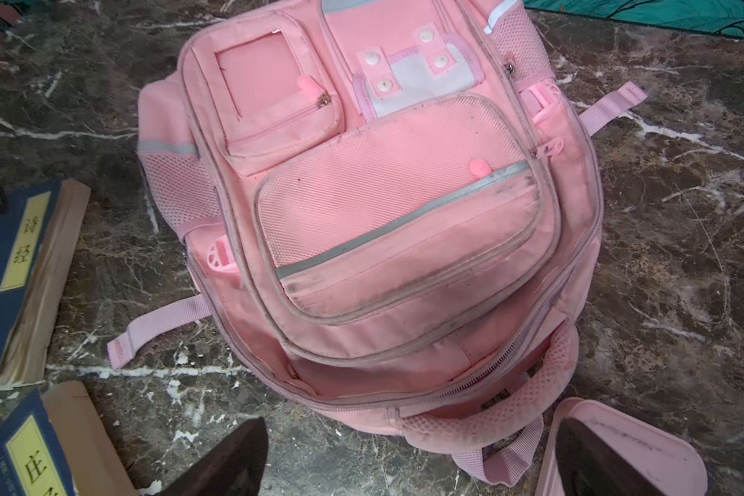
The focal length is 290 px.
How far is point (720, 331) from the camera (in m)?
0.242
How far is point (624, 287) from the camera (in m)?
0.257
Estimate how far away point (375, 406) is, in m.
0.180
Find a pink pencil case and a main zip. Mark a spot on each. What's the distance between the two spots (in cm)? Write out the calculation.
Pink pencil case: pixel (669, 463), depth: about 19.0 cm
Main zip: pixel (483, 374), depth: about 18.5 cm
Gap in the image plane: about 13.4 cm
Depth gap = 19.0 - 18.5 = 0.5 cm
Distance = sqrt(gap in the image plane^2 + depth gap^2) = sqrt(13.4^2 + 0.5^2) = 13.4 cm
